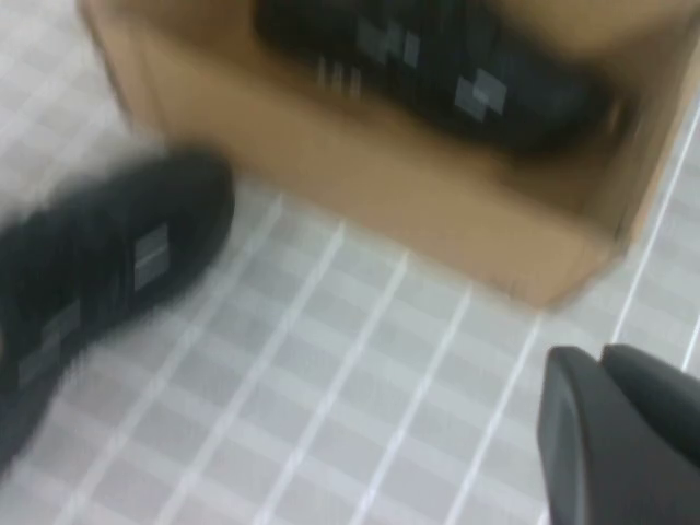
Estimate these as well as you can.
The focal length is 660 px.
Does pixel (478, 177) lie farther from the camera than the box at (361, 164)? (yes/no)
Answer: yes
I'd like the distance from the camera to pixel (35, 225). (Unit: cm) Number only.
Answer: 36.0
What is the true 3D distance from pixel (35, 225) to the box at (361, 164) (cm)? Number only.
Answer: 18.0
Could you tell me how far apart pixel (442, 207) and pixel (20, 395) really are (cm)? Number only.
Answer: 24.3
Estimate the camera's range to pixel (42, 312). (Unit: cm) Number only.
Answer: 34.6
What depth would a depth sensor at the camera report for pixel (581, 257) (cm)? Number only.
Answer: 34.1
